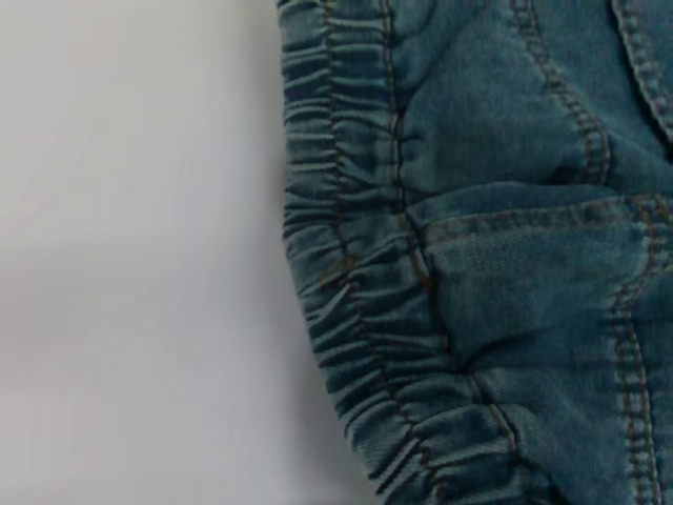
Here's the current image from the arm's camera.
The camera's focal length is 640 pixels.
Work out which of point 384,239 and point 216,73 is closer to the camera. point 384,239
Kindly provide the distance between point 426,103 and point 216,73. Answer in mm. 85
I'd like the distance from the camera to point 220,486. Answer in mm. 214
What's the 3D distance point 384,239 to point 220,486 in mm? 99
From where this photo was taken, how far away is point 243,294 in mm? 231
How distant is point 45,276 from point 243,294 in mm? 73
What depth does the camera see point 204,271 at in mm? 234
If I'm looking through this camera, how far away is point 426,103 in mm? 234
